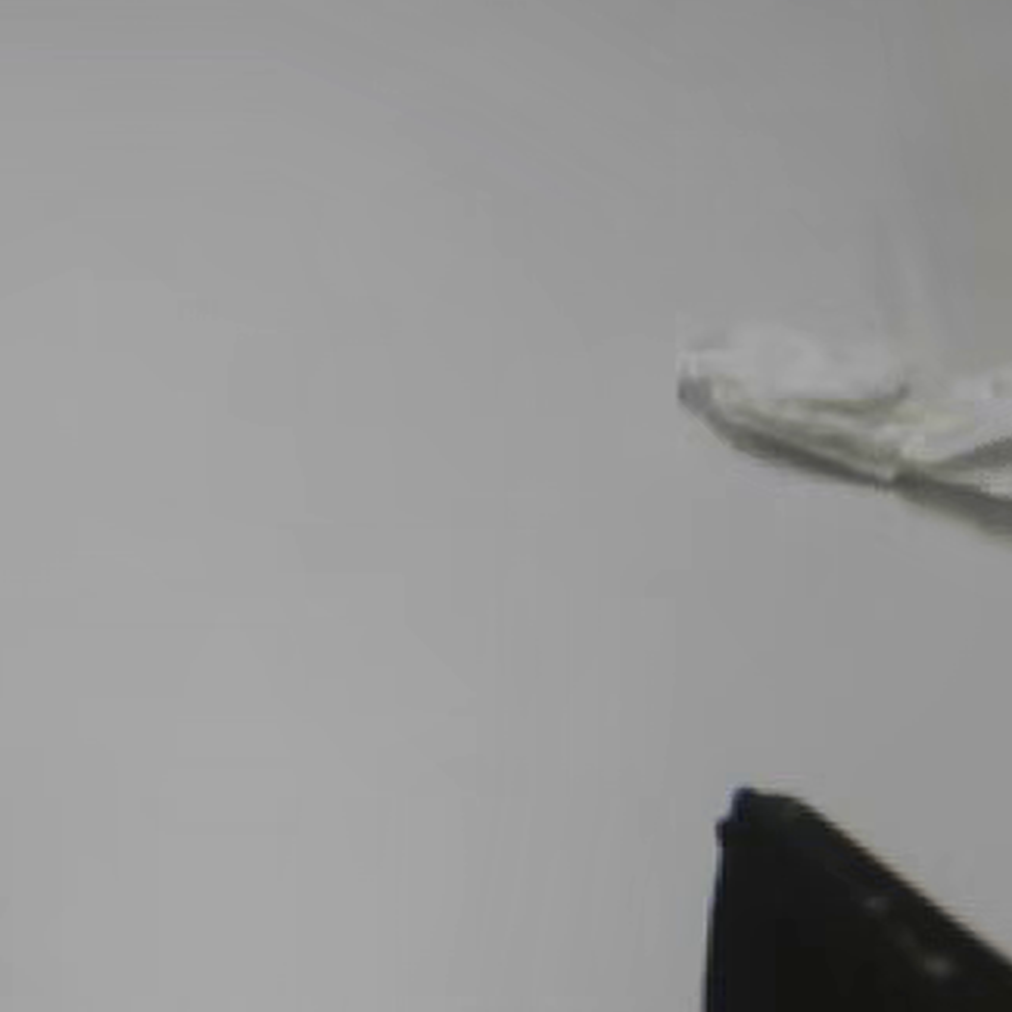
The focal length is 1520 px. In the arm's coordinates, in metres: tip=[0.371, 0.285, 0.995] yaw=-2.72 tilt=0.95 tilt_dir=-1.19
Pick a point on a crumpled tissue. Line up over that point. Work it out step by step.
Crumpled tissue: pixel (885, 403)
Going straight down, the gripper lands: below the image
Gap right in the image ~ 0.171 m
Gap up in the image ~ 0.218 m
Image right, in the arm's axes = (cos(yaw), sin(yaw)) = (cos(-2.72), sin(-2.72)) = (-0.912, -0.409)
Image up, in the arm's axes = (-sin(yaw), cos(yaw)) = (0.409, -0.912)
Move = gap right * image right + gap up * image up = 0.171 * (-0.912, -0.409) + 0.218 * (0.409, -0.912) = (-0.067, -0.269) m
Target = tip + move = (0.371, 0.285) + (-0.067, -0.269) = (0.304, 0.016) m
Distance to move = sqrt((-0.067)**2 + (-0.269)**2) = 0.277 m
Lined up already (within 0.02 m)? 0.277 >= 0.02, so no
